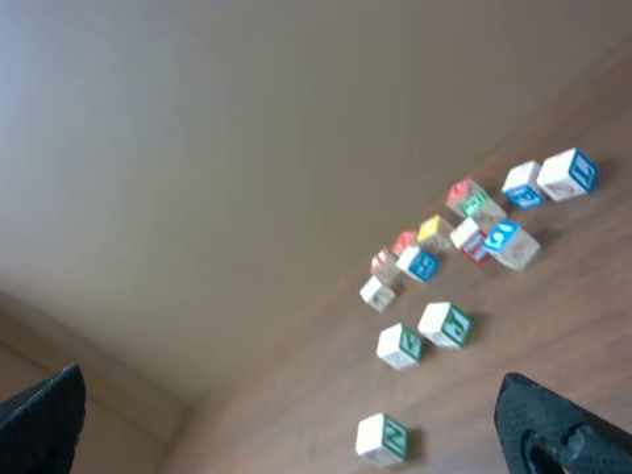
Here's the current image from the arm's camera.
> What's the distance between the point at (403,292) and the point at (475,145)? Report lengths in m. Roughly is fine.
0.22
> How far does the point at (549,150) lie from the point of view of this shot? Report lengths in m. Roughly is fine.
0.48
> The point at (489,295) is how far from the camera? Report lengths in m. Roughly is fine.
0.41
